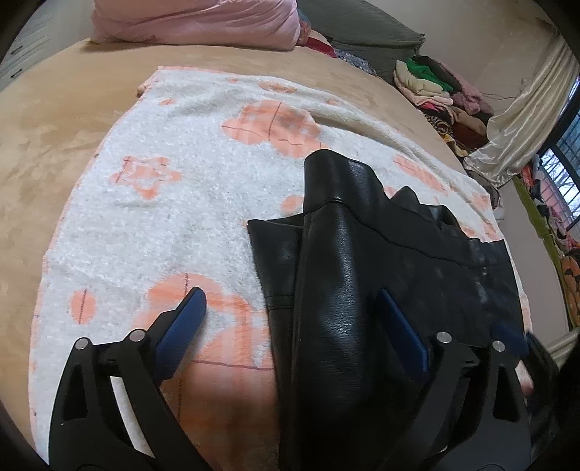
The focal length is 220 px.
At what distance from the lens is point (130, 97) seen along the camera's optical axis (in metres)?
0.218

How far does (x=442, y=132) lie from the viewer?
1.222 meters

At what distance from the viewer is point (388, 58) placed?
1.283m

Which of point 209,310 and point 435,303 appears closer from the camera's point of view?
point 209,310

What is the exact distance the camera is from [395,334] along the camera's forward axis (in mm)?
82

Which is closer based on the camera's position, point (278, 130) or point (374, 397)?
point (374, 397)

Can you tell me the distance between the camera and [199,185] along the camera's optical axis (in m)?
0.173

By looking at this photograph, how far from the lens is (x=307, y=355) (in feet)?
0.306

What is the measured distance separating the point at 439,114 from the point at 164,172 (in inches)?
68.14

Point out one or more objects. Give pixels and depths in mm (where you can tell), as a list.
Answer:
- bed [54,137]
- blanket [174,202]: 154 mm
- pink quilt [195,18]
- pale curtain [525,120]
- jacket [336,290]: 104 mm

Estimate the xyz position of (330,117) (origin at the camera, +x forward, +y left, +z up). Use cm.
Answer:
(32.2, -6.5, 18.1)

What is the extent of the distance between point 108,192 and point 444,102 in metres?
1.811

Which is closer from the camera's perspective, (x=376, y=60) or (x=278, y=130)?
(x=278, y=130)

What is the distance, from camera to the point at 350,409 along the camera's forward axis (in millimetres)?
78

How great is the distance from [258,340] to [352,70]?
136.6cm

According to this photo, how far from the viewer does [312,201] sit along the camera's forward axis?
0.447ft

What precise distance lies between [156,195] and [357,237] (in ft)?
0.489

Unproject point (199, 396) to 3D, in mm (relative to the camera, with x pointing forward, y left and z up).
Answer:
(91, 50, -93)
